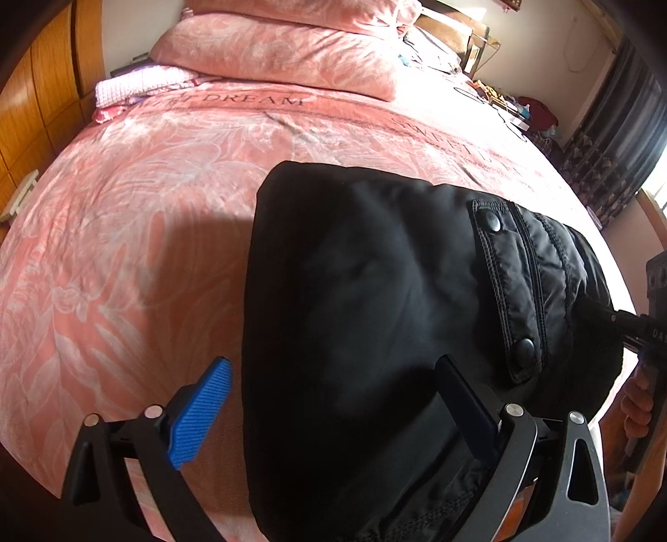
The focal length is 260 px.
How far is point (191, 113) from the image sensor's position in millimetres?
322

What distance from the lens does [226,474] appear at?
0.410ft

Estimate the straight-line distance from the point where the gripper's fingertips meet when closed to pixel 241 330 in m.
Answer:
0.08

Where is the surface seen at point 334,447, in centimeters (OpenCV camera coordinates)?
(0.1, 7.1, 9.4)

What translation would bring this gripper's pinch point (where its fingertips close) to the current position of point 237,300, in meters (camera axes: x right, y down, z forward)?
(-0.073, -0.022, 0.058)

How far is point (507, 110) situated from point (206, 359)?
7.058 ft

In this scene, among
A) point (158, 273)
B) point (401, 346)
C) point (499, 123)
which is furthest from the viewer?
point (499, 123)

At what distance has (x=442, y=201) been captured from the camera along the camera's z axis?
0.14 m

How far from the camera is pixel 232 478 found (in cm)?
12.4

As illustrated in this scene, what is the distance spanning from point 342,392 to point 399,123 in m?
0.49

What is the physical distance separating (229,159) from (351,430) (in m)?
0.31

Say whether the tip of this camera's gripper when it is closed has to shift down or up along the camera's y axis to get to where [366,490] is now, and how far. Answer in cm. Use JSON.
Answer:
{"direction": "down", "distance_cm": 5.4}

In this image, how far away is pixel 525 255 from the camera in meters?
0.13

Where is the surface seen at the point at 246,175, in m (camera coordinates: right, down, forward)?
(-0.097, -0.122, 0.259)

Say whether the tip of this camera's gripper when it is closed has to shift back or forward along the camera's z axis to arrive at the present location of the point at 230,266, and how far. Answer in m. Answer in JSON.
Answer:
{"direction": "forward", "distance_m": 0.070}

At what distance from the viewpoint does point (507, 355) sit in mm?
113

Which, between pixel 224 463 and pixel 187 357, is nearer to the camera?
pixel 224 463

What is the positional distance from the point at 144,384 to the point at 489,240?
0.25 metres

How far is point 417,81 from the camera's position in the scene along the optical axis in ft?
2.40

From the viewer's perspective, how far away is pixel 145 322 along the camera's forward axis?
0.16 m

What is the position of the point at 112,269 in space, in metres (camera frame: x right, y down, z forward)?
(-0.204, -0.013, 0.171)

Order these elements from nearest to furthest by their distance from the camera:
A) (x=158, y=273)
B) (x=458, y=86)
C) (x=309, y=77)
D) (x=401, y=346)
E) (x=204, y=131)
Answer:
(x=401, y=346)
(x=158, y=273)
(x=204, y=131)
(x=309, y=77)
(x=458, y=86)

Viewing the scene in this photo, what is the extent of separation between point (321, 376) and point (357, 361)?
0.02m

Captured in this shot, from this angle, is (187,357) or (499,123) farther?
(499,123)

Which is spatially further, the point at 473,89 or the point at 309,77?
the point at 473,89

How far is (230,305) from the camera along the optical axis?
0.18 m

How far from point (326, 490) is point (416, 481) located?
41 millimetres
